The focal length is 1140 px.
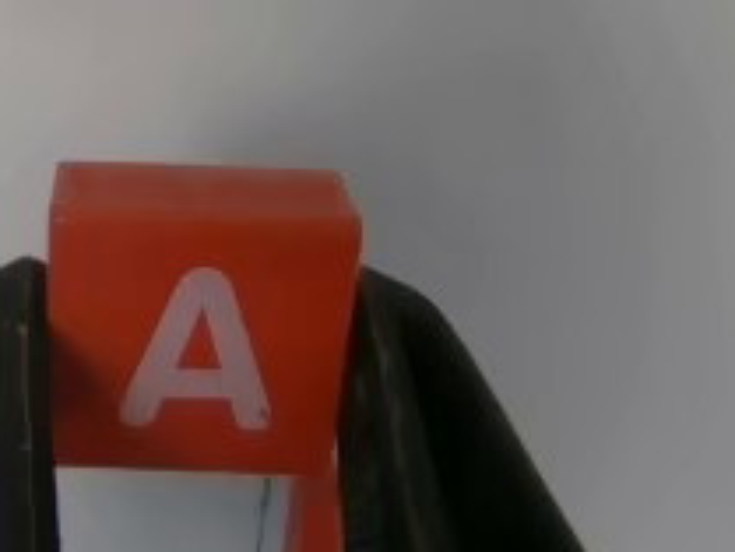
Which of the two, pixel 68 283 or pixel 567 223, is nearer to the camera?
pixel 68 283

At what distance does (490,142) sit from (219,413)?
106 mm

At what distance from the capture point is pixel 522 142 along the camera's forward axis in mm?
210

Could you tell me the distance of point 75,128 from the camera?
193 mm

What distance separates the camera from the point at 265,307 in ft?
0.370

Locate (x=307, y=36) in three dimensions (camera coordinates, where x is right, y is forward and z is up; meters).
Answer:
(-0.011, 0.197, 0.040)

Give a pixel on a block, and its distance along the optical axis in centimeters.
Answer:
(202, 286), 11.1 centimeters

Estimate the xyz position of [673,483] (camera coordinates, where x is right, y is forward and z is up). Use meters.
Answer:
(0.057, 0.238, -0.041)

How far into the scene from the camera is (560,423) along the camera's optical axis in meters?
0.229

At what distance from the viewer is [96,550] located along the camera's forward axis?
220mm

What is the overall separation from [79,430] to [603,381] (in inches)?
5.31

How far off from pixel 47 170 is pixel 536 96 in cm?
8.5

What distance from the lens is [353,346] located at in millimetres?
116

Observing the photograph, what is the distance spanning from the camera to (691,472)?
0.780 feet

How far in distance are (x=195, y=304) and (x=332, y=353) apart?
0.58 inches

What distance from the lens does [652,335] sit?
0.744 ft
